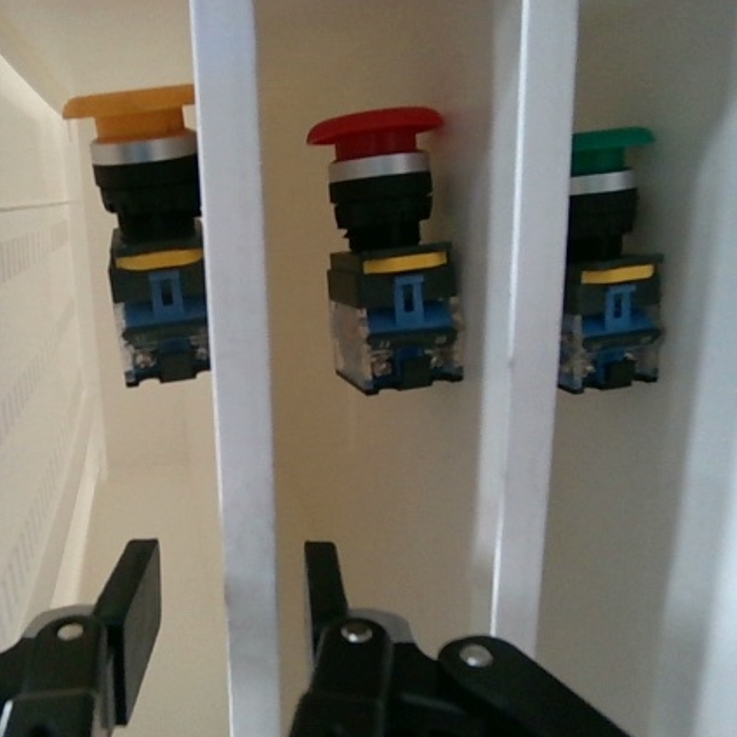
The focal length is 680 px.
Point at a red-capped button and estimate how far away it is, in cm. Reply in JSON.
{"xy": [381, 131], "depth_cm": 18.2}
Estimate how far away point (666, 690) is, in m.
0.207
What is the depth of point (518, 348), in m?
0.150
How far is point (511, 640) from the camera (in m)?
0.169
